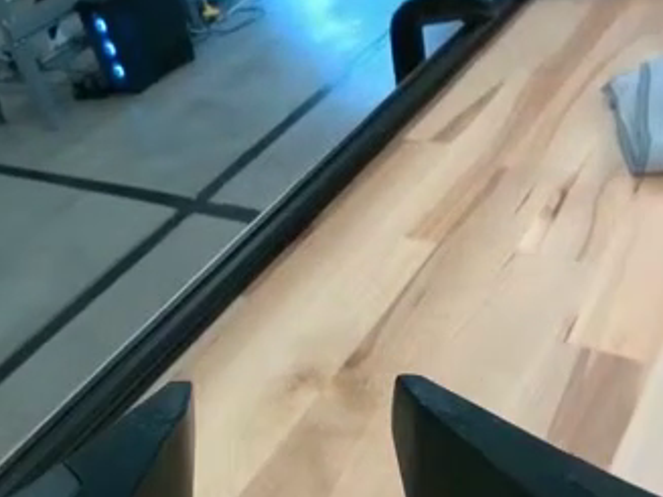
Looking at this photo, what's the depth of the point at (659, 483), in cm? 26.9cm.
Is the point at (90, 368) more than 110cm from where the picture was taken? Yes.
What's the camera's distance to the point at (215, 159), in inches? 99.2in.
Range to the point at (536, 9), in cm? 69.9cm.
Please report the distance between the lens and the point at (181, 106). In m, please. 3.060m.
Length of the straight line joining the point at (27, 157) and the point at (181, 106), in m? 0.782m.
